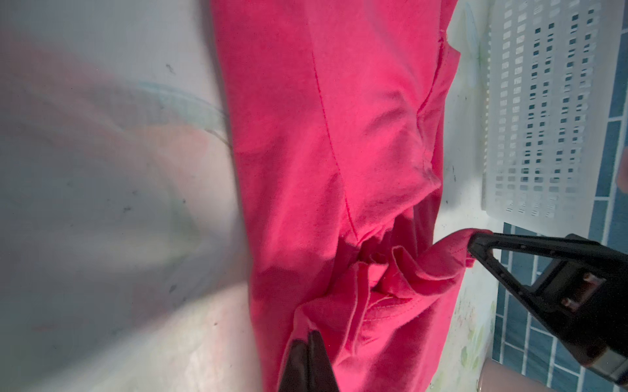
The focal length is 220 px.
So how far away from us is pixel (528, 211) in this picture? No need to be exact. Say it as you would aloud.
Three hundred two millimetres
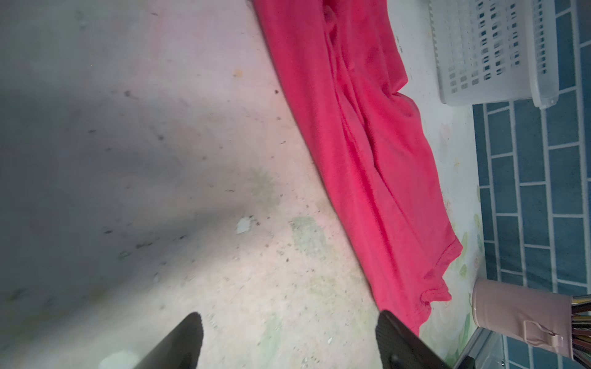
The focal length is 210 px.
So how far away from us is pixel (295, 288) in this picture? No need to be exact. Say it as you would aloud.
One hundred eighty-three millimetres
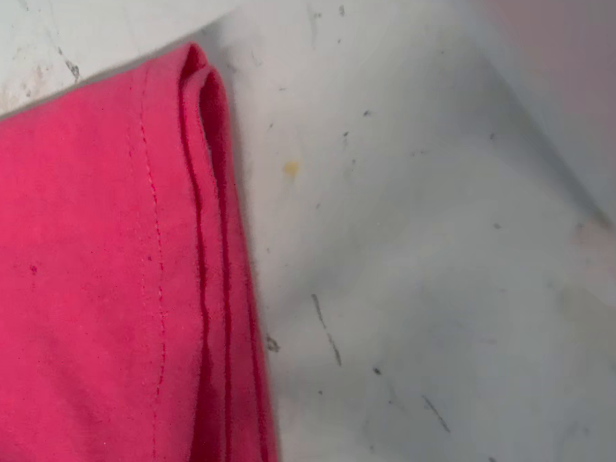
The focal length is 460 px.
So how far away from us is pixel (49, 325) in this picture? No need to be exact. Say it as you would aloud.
One hundred thirty-three millimetres
